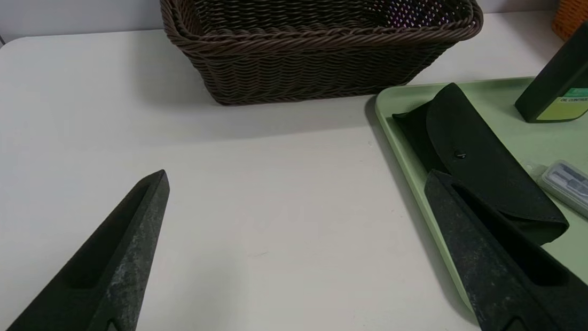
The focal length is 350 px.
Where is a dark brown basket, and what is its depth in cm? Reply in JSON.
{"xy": [272, 49], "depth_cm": 28.7}
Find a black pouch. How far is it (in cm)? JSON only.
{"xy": [457, 146], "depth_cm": 31.4}
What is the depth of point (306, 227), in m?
0.300
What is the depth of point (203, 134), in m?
0.354
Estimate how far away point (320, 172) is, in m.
0.332
